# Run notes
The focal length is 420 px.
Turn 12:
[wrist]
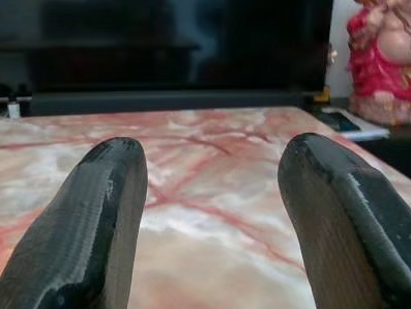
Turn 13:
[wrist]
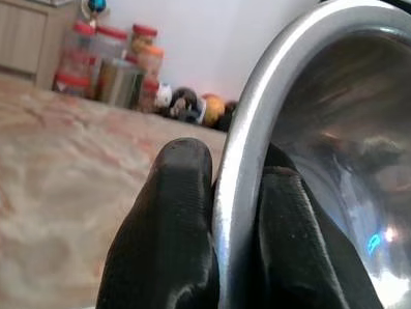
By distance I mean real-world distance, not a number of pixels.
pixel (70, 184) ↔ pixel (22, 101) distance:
337 mm
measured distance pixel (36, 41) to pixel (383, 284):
993 mm
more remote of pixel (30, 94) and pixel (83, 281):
Pixel (30, 94)
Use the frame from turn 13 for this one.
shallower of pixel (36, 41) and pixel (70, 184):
Pixel (70, 184)
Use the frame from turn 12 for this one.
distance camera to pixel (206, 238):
390 mm
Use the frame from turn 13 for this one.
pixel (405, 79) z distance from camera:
130 mm
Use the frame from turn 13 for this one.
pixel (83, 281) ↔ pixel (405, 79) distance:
348 mm
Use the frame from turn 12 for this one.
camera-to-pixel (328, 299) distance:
78 mm
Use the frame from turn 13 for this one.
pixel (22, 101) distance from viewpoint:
802 mm
